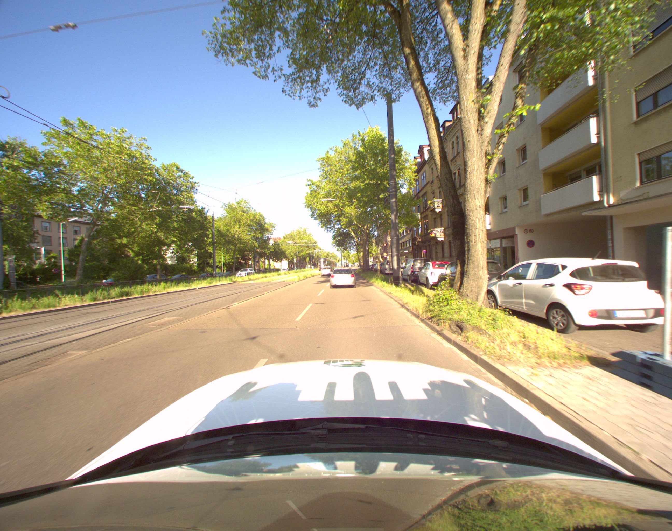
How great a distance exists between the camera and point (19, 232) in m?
30.9

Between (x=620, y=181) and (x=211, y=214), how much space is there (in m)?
49.5

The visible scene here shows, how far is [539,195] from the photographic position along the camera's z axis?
16040 millimetres

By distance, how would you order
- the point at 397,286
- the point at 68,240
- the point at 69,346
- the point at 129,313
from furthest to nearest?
the point at 68,240, the point at 397,286, the point at 129,313, the point at 69,346

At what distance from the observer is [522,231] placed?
60.0ft

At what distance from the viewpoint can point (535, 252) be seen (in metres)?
18.2

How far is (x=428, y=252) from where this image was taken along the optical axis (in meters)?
39.9

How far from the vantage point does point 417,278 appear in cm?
1717

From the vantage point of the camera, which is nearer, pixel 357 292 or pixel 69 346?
pixel 69 346

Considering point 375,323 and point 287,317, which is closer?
point 375,323

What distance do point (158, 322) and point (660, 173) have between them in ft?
62.3

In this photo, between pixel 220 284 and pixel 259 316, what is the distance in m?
17.7

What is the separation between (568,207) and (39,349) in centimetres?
2116

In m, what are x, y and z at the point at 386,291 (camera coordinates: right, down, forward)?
(2.40, 1.44, 13.22)

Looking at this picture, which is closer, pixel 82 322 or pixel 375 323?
pixel 375 323

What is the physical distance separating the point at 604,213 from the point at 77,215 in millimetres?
36954

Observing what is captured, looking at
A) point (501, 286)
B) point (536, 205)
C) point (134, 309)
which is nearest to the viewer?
point (501, 286)

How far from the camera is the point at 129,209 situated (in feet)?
90.1

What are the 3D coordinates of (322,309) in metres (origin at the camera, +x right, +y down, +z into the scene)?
(-0.66, 1.62, 9.15)

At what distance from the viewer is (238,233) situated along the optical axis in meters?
53.0

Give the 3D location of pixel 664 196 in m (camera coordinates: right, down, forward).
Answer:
(11.18, -2.30, 8.69)

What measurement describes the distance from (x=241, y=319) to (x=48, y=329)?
16.9ft

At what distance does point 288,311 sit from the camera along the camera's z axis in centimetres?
878
